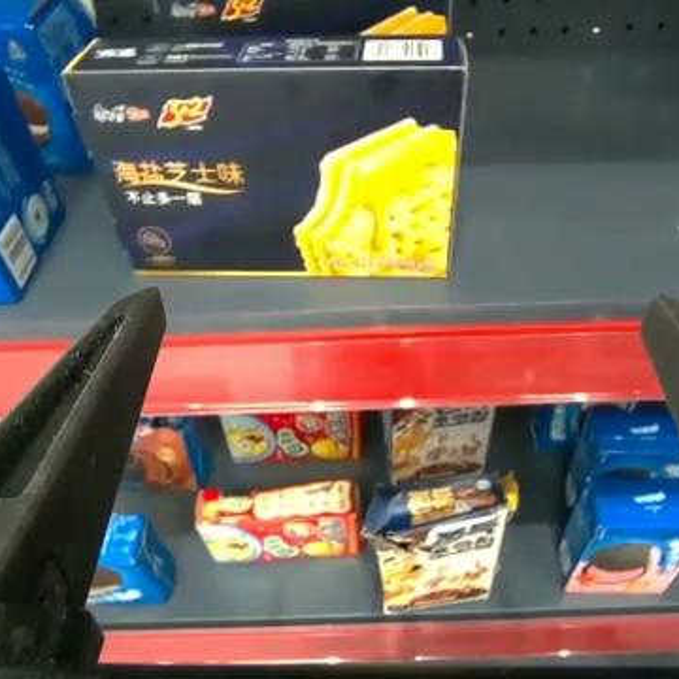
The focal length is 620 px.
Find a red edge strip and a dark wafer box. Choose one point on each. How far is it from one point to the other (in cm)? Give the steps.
Red edge strip: at (374, 363), depth ~ 27.0 cm
Dark wafer box: at (270, 155), depth ~ 24.0 cm
Offset across the image ~ 9.1 cm
Depth offset = 27.0 - 24.0 = 3.0 cm
Straight-line distance = sqrt(offset across the image**2 + depth offset**2) = sqrt(9.1**2 + 3.0**2) = 9.6 cm
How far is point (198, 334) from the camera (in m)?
0.271
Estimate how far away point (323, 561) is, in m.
0.569
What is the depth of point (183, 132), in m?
0.236
